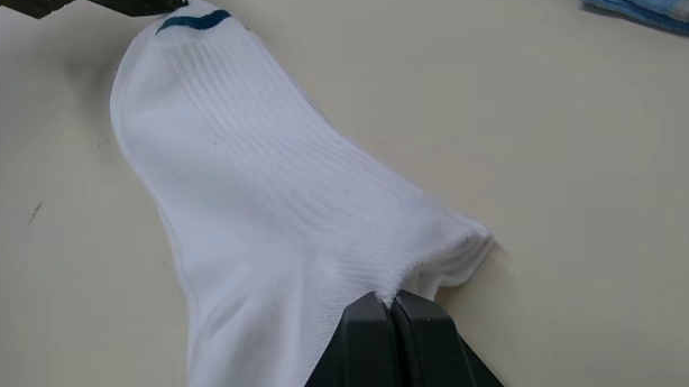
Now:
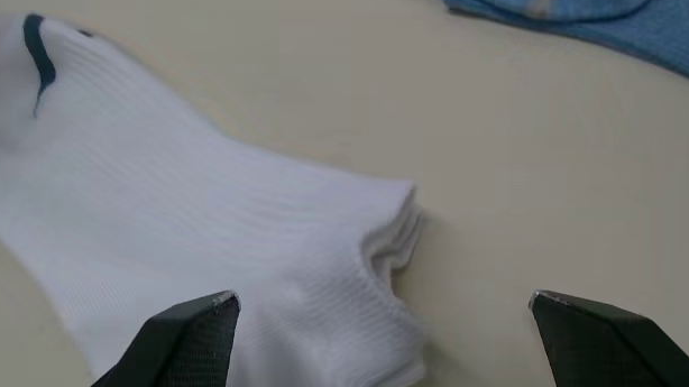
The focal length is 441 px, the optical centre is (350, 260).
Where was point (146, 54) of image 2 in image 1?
[280, 39]
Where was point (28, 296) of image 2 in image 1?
[156, 240]
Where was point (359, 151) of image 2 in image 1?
[451, 151]
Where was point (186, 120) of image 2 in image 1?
[302, 104]
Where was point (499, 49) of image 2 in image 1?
[628, 55]
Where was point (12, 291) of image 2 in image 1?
[147, 234]
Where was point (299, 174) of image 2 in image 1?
[388, 167]
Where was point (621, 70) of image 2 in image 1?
out of view
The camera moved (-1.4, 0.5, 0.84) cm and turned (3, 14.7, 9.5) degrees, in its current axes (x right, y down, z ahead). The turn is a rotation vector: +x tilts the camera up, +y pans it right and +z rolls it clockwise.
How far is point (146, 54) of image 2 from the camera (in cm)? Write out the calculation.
In image 1: (280, 39)
Lens distortion: small
With the camera's turn undone = (280, 39) rotated by (-3, -14.7, -9.5) degrees = (123, 74)
Disparity in x = 123 - 146 = -23 px
Pixels from centre = 123 - 350 = -227 px
Depth = (focal length * move right - pixels from centre * move ahead) / disparity = (441 * (-1.4) - (-227) * 0.84) / (-23) = (-617.4 - (-190.68)) / (-23) = -426.72 / (-23) = 18.6 cm
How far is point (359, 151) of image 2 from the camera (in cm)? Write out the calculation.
In image 1: (451, 151)
Lens distortion: small
With the camera's turn undone = (451, 151) rotated by (-3, -14.7, -9.5) degrees = (319, 172)
Disparity in x = 319 - 359 = -40 px
Pixels from centre = 319 - 350 = -31 px
Depth = (focal length * move right - pixels from centre * move ahead) / disparity = (441 * (-1.4) - (-31) * 0.84) / (-40) = (-617.4 - (-26.04)) / (-40) = -591.36 / (-40) = 14.8 cm
